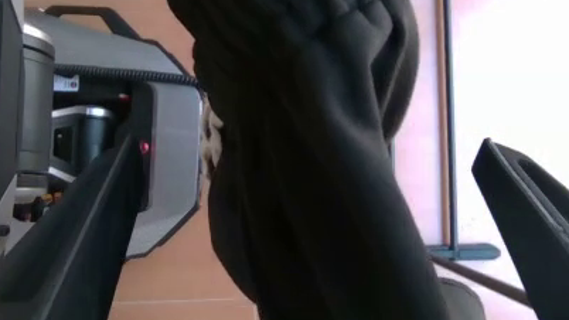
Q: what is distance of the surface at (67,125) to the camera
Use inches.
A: approx. 39.2 in
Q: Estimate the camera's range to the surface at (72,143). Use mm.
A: approx. 1004 mm
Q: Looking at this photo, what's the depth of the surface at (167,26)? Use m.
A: approx. 1.237 m
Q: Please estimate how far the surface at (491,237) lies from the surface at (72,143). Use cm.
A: approx. 104.3 cm
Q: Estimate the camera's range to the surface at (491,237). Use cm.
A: approx. 117.4 cm
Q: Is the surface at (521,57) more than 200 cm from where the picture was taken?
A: no
